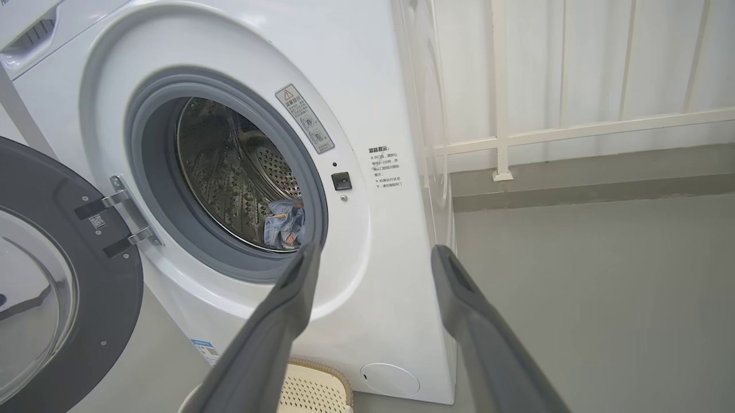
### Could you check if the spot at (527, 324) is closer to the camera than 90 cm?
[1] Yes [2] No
1

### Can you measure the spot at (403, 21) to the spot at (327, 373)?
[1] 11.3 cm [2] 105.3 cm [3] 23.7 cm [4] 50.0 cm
4

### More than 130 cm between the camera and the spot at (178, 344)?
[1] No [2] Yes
1

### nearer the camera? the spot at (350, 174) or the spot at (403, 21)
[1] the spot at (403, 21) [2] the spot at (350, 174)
1

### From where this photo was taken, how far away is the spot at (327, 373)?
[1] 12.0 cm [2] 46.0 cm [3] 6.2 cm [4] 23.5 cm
2

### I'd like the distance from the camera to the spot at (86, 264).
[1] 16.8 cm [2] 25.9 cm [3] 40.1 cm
3

